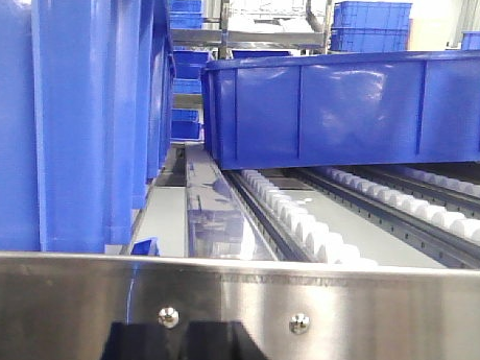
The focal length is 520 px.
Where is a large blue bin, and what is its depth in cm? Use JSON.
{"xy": [387, 108], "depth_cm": 82.0}
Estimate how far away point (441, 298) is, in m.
0.226
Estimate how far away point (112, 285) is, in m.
0.226
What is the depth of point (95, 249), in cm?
26.0
